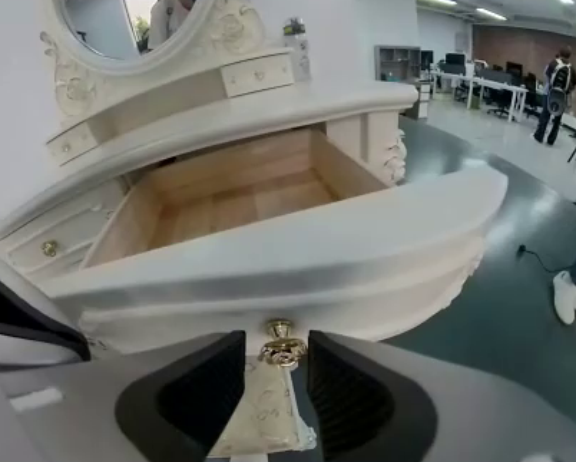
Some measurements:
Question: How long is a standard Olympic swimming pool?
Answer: A standard Olympic swimming pool is 50 metres long.

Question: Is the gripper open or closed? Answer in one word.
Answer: Open

Question: Could you work out the distance between the spot seen at 255,416 and pixel 341,83 (inches)? No need to be exact. Answer in JSON.
Answer: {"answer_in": 24}

Question: From pixel 351,204, how far is pixel 112,181 (inches)? No need to be exact. Answer in JSON.
Answer: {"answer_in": 14}

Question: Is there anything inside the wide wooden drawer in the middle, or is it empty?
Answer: The visible inside of the drawer looks empty.

Question: depth check: pixel 354,155 vs the spot seen at 255,416, which is farther
Answer in JSON.
Answer: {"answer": "spot seen at 255,416"}

Question: How far does the camera sit from pixel 341,83 (inches)? No need to be exact. Answer in JSON.
Answer: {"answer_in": 15}

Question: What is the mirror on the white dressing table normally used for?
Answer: Looking at your reflection

